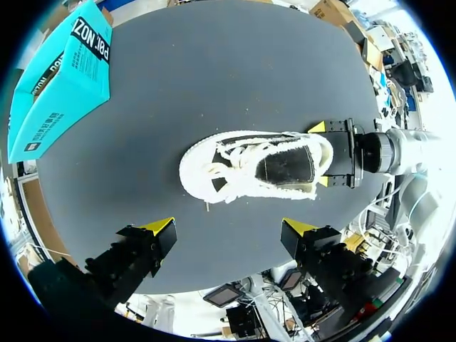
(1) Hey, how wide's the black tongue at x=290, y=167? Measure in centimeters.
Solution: 3.9 centimeters
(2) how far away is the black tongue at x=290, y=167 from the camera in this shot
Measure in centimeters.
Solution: 17.1 centimeters
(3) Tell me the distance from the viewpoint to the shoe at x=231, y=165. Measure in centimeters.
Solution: 18.9 centimeters
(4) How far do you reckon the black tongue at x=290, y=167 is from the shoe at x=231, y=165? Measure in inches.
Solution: 2.8 inches
